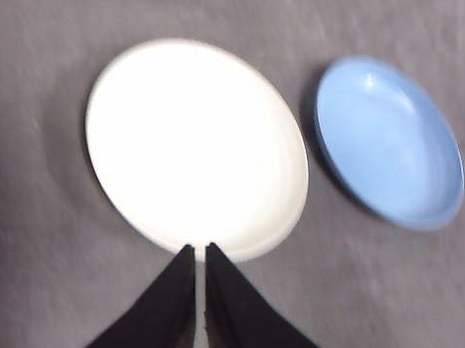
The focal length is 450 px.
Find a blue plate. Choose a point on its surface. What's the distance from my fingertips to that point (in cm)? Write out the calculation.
Where the fingertips would meet: pixel (204, 257), depth ~ 12.3 cm
Blue plate: pixel (386, 140), depth ~ 50.4 cm
Ahead = object depth - fingertip depth = 50.4 - 12.3 = 38.1 cm
Right of the fingertips ~ 20.8 cm
Down from the fingertips ~ -4.1 cm
Distance = sqrt(ahead**2 + right**2 + down**2) = sqrt(38.1**2 + 20.8**2 + (-4.1)**2) = 43.6 cm
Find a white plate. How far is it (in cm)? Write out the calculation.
Position in the image: (195, 142)
Edges: (110, 63), (284, 238)
Apparent span = sqrt((284 - 110)**2 + (238 - 63)**2) = 247 px
Real span ~ 20.3 cm
Distance from the camera = focal length * real span / apparent span = 450 * 20.3 / 247 = 37.0 cm
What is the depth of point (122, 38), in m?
0.411
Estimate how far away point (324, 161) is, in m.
0.456
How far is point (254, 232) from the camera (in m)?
0.368
